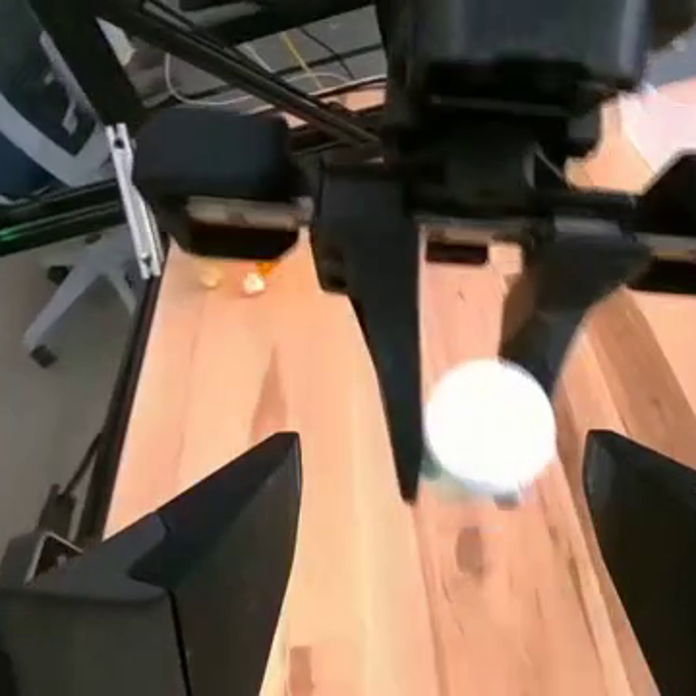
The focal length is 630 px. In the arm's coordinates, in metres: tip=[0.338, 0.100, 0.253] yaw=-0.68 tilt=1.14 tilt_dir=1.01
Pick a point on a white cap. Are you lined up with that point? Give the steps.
White cap: pixel (488, 408)
Going straight down, the gripper lands: below the picture
Offset right in the picture ~ 0.006 m
Offset up in the picture ~ 0.019 m
Picture right, in the arm's axes = (cos(yaw), sin(yaw)) = (cos(-0.68), sin(-0.68)) = (0.778, -0.629)
Picture up, in the arm's axes = (-sin(yaw), cos(yaw)) = (0.629, 0.778)
Move = offset right * picture right + offset up * picture up = 0.006 * (0.778, -0.629) + 0.019 * (0.629, 0.778) = (0.017, 0.011) m
New position = tip + move = (0.338, 0.100) + (0.017, 0.011) = (0.355, 0.111) m
Length of the move = sqrt(0.017**2 + 0.011**2) = 0.02025 m
Lined up (within 0.02 m)? 0.02025 >= 0.02, so no
